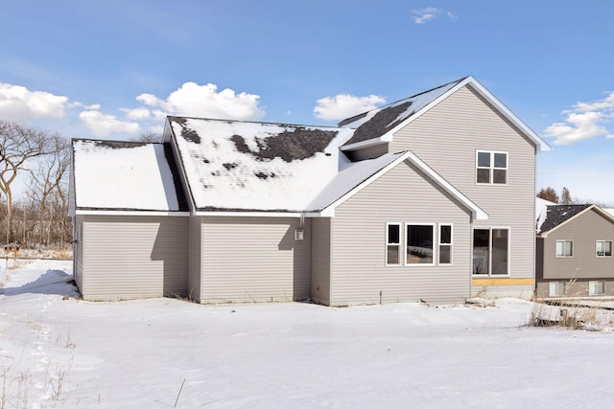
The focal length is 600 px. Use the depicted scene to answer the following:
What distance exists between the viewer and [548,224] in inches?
1452

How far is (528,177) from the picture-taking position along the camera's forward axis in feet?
72.7

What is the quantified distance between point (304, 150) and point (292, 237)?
4406 millimetres

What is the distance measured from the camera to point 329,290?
57.4ft

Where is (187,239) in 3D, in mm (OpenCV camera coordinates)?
(-3809, 1132, 19156)

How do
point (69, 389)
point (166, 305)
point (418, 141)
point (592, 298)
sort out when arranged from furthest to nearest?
point (592, 298) > point (418, 141) > point (166, 305) > point (69, 389)

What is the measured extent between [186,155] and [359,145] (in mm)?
5998

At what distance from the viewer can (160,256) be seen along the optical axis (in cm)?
1888

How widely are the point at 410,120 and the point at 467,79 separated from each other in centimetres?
262

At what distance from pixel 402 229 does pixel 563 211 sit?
75.8 feet

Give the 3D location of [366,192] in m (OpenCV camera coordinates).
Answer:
(1.78, -0.37, 17.84)

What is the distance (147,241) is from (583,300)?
23.0 m

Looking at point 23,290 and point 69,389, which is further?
point 23,290

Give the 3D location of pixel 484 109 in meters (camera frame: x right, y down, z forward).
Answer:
(6.33, -3.39, 21.47)

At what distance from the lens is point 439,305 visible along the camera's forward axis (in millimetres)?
18516

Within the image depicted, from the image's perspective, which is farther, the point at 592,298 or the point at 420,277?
the point at 592,298

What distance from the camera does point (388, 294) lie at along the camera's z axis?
1808cm

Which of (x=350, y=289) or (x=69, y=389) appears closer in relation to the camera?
(x=69, y=389)

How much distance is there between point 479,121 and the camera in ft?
70.2

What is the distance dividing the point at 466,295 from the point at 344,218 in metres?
4.85

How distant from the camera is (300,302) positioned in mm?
18688

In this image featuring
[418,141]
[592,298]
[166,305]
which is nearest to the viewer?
[166,305]

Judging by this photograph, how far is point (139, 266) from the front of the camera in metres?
18.6
